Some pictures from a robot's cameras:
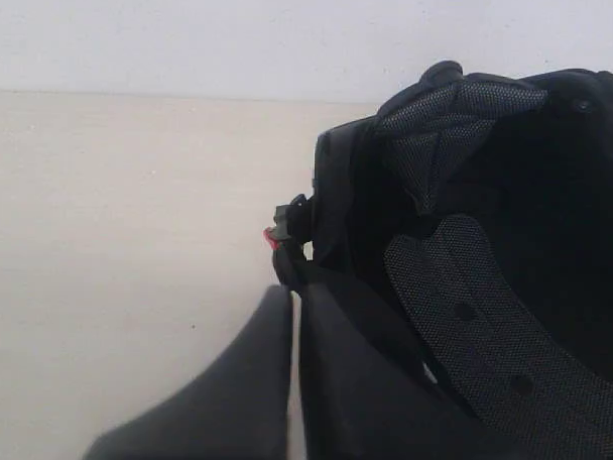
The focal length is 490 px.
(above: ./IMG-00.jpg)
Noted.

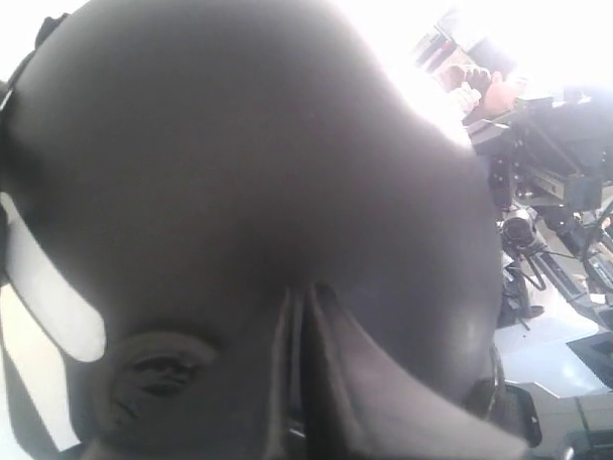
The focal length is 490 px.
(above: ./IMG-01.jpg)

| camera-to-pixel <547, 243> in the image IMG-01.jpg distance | 42 inches. |
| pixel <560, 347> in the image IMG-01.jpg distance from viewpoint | 47 inches. |
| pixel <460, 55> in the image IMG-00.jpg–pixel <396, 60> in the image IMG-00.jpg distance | 3 inches. |
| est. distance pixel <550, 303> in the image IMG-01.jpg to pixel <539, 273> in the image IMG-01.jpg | 9 inches. |
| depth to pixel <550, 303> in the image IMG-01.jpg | 50 inches. |
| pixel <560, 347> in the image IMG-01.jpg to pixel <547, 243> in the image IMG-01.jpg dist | 11 inches. |
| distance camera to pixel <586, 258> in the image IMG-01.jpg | 40 inches. |
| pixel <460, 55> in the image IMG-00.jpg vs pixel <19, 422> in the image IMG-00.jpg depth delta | 15 inches. |
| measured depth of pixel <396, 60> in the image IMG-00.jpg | 26 inches. |
